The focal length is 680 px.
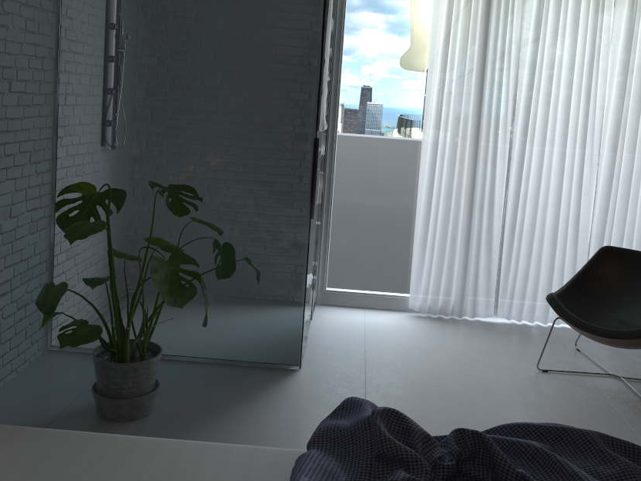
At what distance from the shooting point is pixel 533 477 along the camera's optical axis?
1766 millimetres

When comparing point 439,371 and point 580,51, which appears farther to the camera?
point 580,51

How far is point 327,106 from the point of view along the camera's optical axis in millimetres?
4598

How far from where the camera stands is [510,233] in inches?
186

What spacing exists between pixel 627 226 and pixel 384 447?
359 centimetres

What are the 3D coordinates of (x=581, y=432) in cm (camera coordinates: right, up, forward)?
(70, -51, 187)

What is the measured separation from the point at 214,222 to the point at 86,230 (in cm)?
104

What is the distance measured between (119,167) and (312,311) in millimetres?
1691

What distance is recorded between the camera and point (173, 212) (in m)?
3.34

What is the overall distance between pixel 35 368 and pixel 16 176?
40.0 inches

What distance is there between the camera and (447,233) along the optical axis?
4.76 m

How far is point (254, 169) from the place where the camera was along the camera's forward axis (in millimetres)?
3625

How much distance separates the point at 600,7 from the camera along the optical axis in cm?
440

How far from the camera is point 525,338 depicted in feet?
15.0

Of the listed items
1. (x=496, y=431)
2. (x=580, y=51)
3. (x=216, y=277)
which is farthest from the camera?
(x=580, y=51)

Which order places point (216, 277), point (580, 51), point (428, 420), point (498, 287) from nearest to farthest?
point (428, 420) < point (216, 277) < point (580, 51) < point (498, 287)

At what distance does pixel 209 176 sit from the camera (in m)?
3.65

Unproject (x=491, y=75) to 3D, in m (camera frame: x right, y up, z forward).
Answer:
(1.17, 1.12, 4.53)

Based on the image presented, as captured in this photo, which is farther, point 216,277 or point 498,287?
point 498,287

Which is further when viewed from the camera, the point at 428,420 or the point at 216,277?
the point at 216,277

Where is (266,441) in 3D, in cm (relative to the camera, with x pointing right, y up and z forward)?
(-23, -86, 306)

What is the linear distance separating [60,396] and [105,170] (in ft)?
3.79

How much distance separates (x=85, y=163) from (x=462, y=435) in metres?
2.62
